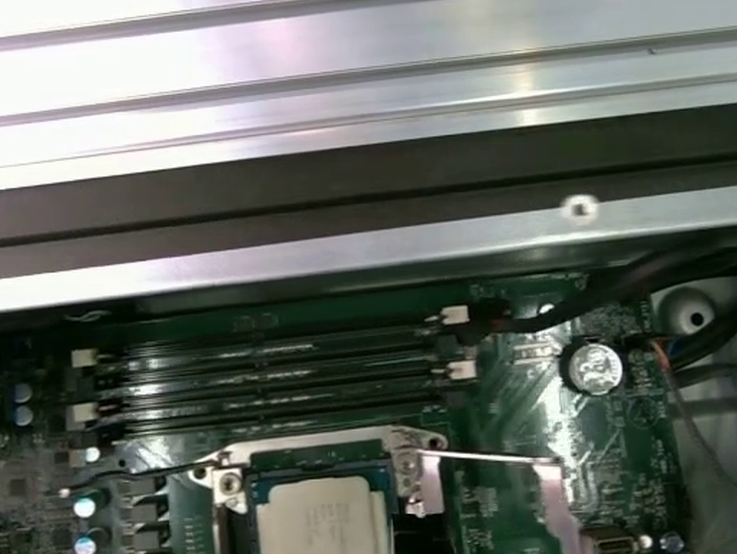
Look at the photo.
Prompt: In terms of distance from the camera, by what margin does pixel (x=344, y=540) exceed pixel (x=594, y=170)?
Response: roughly 12.8 centimeters

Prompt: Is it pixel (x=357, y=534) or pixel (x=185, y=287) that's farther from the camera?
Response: pixel (x=357, y=534)

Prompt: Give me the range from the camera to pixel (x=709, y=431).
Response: roughly 24.2 centimeters

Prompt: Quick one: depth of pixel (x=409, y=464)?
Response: roughly 21.9 centimeters

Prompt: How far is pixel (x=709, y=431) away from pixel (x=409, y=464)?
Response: roughly 13.1 centimeters

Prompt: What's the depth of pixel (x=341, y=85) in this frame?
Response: roughly 26.6 centimeters

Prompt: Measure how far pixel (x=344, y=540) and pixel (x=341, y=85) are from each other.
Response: roughly 19.7 centimeters

